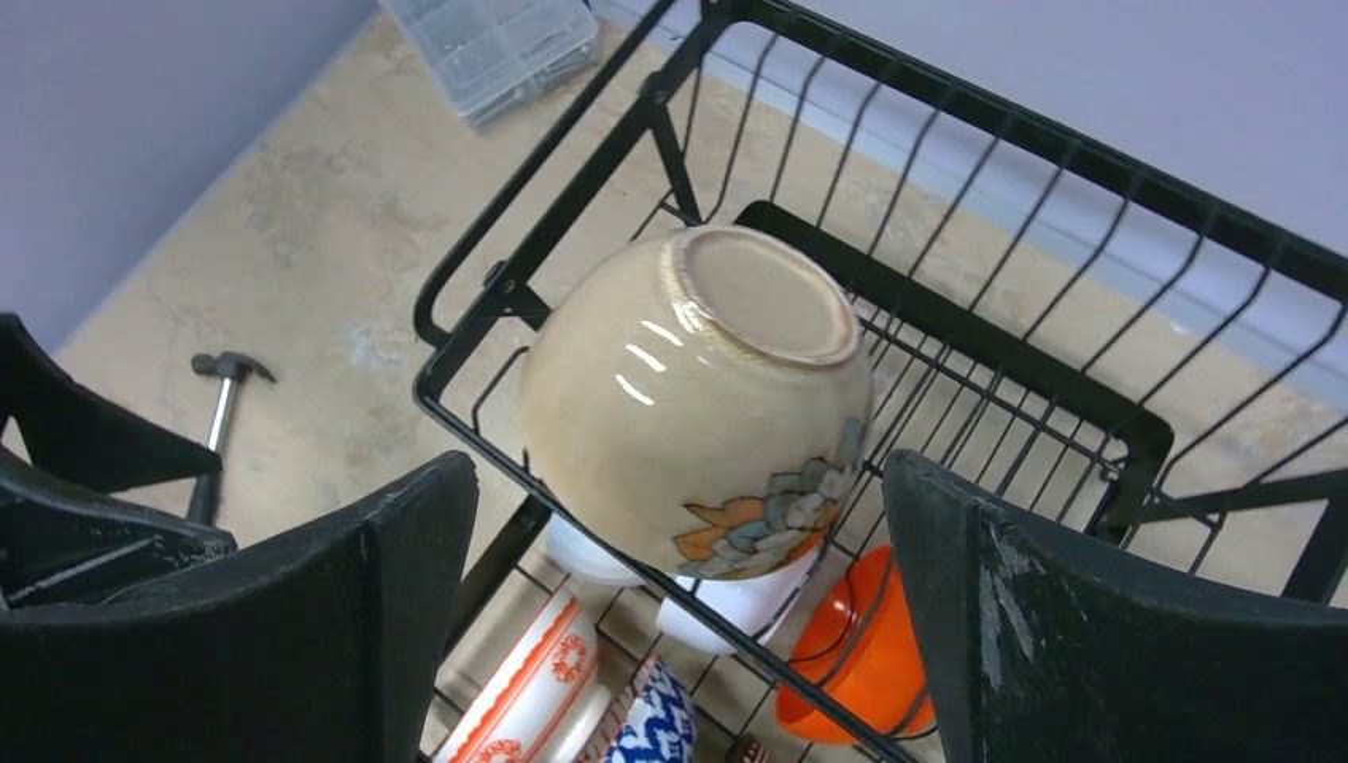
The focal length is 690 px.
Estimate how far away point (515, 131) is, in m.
0.569
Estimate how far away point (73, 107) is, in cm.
52.1
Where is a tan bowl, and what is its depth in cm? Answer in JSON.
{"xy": [700, 398], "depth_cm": 17.3}
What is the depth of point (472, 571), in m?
0.401
